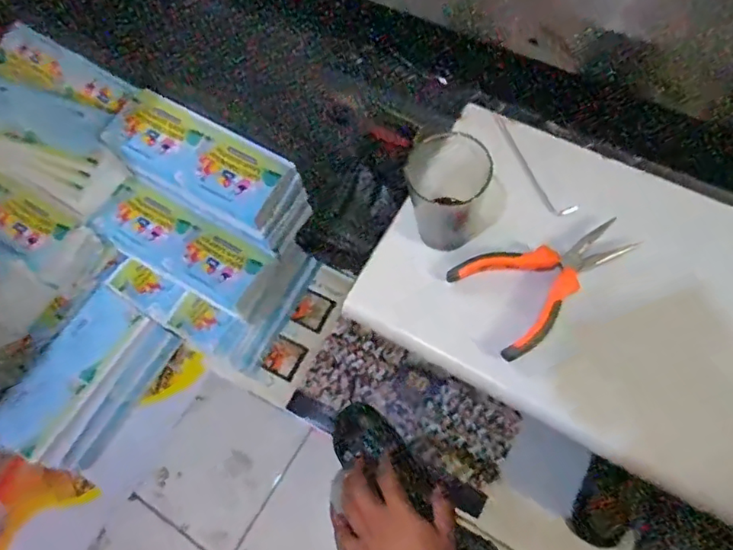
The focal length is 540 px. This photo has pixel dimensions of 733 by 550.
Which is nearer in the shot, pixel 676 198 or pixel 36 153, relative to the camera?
pixel 676 198

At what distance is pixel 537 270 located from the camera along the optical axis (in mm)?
464

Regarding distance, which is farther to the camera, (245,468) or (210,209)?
(245,468)

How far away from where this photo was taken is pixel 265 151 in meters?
0.886

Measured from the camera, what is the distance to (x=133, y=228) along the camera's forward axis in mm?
970

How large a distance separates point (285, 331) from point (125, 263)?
1.156 ft

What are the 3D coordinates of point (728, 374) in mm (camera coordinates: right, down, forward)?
(301, 83, 451)

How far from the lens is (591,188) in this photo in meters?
0.501

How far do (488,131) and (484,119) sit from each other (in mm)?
17

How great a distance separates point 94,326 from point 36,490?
0.342 metres

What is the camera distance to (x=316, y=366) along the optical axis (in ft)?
3.762

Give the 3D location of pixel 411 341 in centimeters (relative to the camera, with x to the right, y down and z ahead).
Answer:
(3.8, 5.8, 46.8)

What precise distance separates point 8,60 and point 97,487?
84.8 centimetres

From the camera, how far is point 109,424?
3.646 feet

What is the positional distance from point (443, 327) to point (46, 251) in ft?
2.824

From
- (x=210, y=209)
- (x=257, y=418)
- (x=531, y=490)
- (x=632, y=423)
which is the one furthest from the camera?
(x=257, y=418)

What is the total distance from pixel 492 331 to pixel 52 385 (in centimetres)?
92.8

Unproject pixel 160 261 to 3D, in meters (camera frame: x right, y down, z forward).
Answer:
(-0.367, -0.024, 0.966)

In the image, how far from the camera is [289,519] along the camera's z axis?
1.041 meters

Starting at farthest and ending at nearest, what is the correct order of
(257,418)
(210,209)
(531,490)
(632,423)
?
(257,418) → (531,490) → (210,209) → (632,423)

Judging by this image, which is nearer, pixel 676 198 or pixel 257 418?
pixel 676 198

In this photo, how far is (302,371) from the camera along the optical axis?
1147mm

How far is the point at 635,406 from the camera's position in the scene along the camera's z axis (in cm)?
44.9
